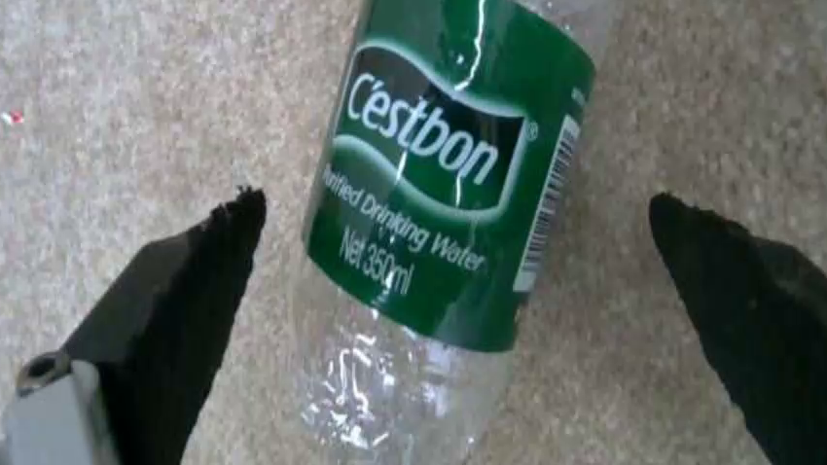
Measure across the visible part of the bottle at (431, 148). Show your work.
Real size ≈ 5.6 cm
Endpoints: (329, 120), (562, 185)
Size in pixels = √((562 − 329)² + (185 − 120)²) = 242 px
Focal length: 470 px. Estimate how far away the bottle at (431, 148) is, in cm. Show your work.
Distance from the camera = focal length × real size ÷ size in pixels = 470 × 5.6 ÷ 242 = 10.9 cm
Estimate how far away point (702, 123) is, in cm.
13.2
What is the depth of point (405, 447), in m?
0.11
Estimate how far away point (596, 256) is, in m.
0.14
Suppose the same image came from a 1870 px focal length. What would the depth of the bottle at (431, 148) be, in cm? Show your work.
Distance from the camera = focal length × real size ÷ size in pixels = 1870 × 5.6 ÷ 242 = 43.3 cm
